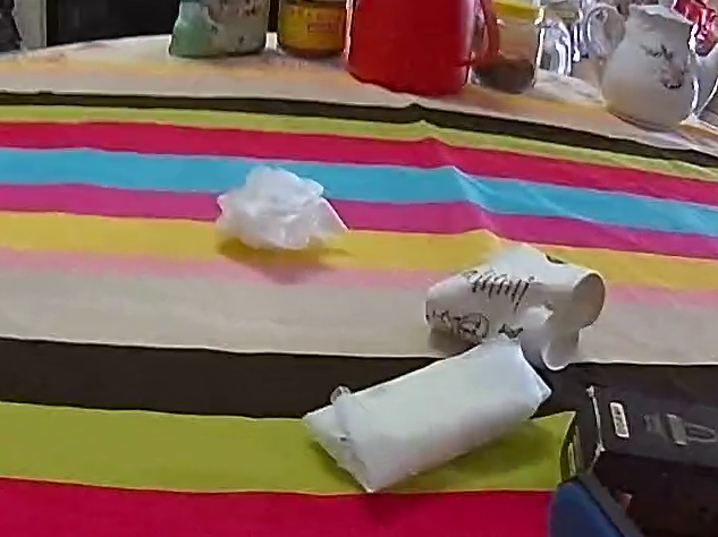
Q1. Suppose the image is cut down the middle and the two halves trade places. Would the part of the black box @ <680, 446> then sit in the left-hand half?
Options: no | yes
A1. yes

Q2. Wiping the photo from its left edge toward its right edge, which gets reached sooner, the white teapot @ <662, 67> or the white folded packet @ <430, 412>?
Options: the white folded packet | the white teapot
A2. the white folded packet

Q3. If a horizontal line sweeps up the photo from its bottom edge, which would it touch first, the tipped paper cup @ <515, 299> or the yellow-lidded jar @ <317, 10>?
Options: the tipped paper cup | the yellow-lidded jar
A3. the tipped paper cup

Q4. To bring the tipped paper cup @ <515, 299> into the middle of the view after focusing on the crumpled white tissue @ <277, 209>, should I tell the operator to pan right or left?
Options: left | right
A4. right

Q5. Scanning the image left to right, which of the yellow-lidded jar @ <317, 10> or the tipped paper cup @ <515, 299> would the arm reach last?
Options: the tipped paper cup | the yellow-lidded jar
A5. the tipped paper cup

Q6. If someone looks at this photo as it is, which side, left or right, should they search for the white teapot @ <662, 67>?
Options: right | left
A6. right

